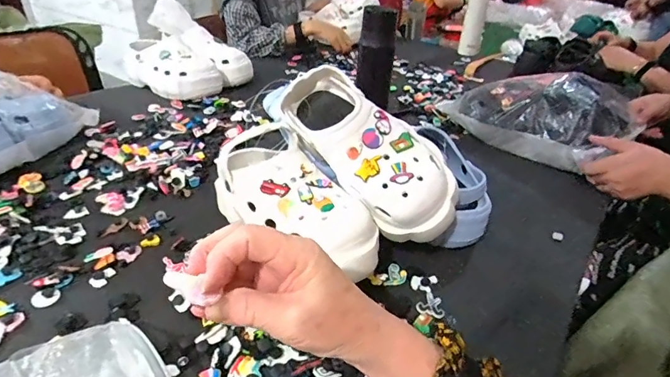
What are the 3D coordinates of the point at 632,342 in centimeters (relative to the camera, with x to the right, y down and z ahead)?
(44.4, 23.0, 60.3)

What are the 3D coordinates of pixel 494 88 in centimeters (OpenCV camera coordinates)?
(33.4, -20.9, 84.8)

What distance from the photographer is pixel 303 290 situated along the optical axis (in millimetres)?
253

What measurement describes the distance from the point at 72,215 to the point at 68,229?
1.21 inches

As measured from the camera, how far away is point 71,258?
491 millimetres

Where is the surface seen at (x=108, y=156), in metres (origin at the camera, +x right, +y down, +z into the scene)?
(-0.364, -0.051, 0.680)

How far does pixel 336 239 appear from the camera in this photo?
1.375 feet

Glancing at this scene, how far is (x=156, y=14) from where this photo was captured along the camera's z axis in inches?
40.55

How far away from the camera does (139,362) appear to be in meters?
0.344

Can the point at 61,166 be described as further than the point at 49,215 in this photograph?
Yes

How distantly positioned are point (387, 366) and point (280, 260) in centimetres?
10.2

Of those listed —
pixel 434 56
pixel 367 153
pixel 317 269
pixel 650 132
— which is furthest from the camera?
pixel 434 56

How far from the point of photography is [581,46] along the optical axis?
4.101 feet

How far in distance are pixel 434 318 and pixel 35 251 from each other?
0.463 meters

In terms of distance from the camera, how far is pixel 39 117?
675mm

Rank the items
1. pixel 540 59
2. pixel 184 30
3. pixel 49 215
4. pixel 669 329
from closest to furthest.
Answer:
pixel 49 215
pixel 669 329
pixel 184 30
pixel 540 59

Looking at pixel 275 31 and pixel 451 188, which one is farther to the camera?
pixel 275 31

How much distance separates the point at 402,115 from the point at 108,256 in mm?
671

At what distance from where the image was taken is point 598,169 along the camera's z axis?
2.144 ft

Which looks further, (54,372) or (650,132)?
(650,132)

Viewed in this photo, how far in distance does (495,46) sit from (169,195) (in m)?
2.415

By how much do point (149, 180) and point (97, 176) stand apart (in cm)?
7.8

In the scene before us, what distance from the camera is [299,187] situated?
0.462 m
